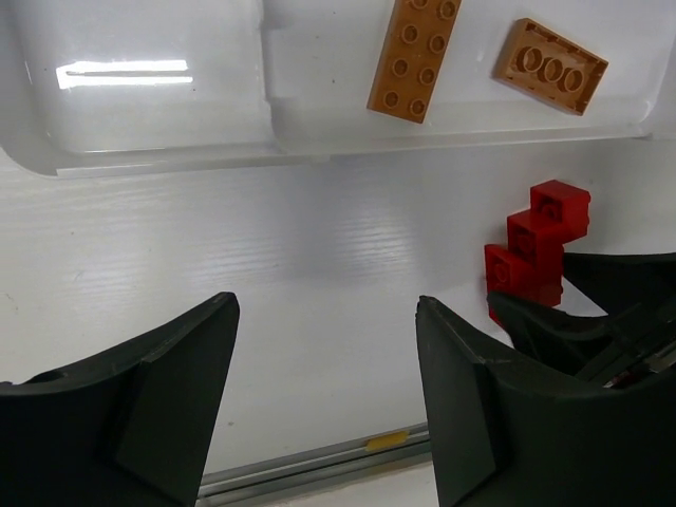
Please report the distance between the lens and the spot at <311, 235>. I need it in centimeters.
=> I'd say 25.4 cm.
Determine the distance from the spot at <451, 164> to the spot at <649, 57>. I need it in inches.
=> Estimated: 5.7 in.
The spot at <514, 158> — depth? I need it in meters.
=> Around 0.269 m.
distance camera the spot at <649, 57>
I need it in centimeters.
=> 26.0 cm.
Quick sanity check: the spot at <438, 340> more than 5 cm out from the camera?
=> yes
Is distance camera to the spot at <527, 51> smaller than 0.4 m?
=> yes
